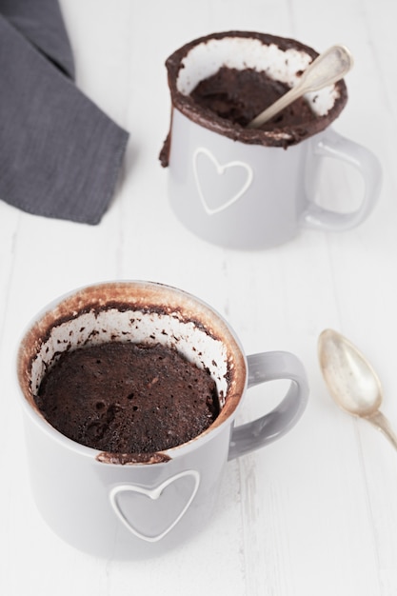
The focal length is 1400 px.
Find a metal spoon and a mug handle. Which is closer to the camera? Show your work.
Metal spoon: pixel (311, 80), depth ≈ 69.1 cm
Mug handle: pixel (281, 411), depth ≈ 60.8 cm
Depths: 60.8 < 69.1
Closer: mug handle
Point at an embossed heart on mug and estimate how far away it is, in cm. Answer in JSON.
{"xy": [154, 505], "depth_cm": 55.3}
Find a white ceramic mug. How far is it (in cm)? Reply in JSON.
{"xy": [154, 479], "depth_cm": 54.0}
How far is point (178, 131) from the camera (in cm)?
70.9
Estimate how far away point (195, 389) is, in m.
0.589
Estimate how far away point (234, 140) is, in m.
0.679
